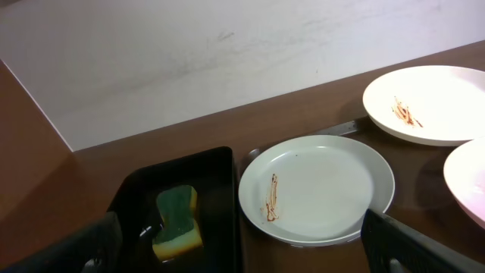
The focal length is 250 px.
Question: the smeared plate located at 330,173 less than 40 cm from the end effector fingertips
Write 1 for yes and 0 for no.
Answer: 1

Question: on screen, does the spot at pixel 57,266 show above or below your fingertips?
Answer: below

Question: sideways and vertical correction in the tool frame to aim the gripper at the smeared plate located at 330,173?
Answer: right by 11.9 cm and down by 11.8 cm

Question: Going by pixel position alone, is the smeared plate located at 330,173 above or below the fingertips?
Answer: above

